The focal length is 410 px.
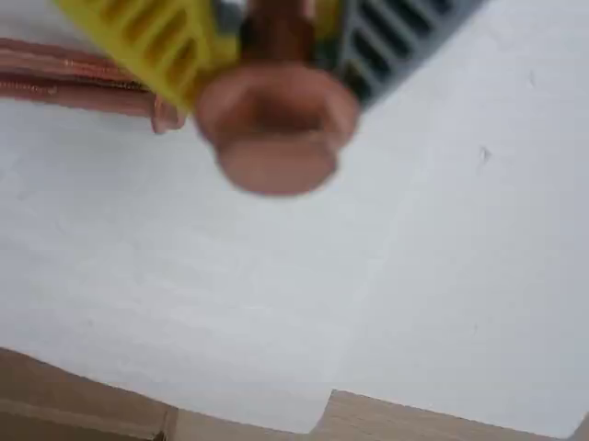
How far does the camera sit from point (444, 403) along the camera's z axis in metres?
0.25

